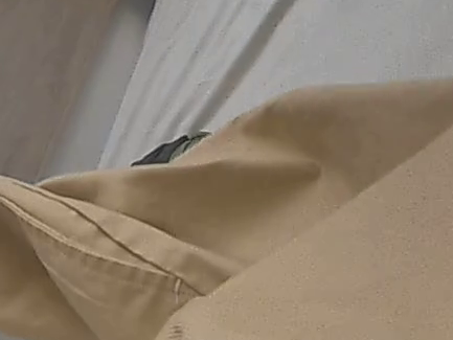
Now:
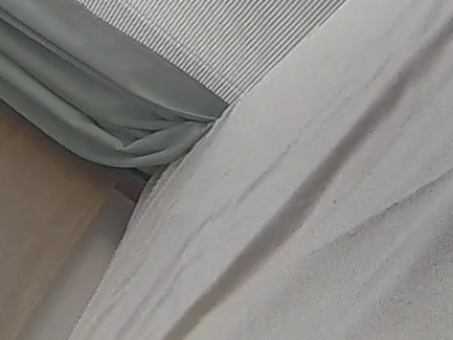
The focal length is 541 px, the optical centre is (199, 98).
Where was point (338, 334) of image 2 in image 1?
out of view
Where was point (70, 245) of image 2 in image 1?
[107, 12]
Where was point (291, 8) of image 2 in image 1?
out of view
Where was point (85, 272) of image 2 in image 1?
[121, 41]
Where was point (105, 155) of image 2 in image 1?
out of view
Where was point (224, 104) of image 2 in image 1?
out of view
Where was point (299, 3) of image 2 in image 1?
out of view
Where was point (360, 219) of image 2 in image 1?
out of view
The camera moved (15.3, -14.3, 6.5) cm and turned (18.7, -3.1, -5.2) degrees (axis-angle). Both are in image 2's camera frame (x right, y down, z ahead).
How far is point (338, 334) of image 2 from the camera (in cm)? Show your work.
Match in image 1: out of view, so can't triangulate
Estimated depth ≈ 35.6 cm
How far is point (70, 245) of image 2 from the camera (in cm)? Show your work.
Match in image 1: (107, 12)
Lens distortion: too large to triangulate
Estimated depth ≈ 126.1 cm
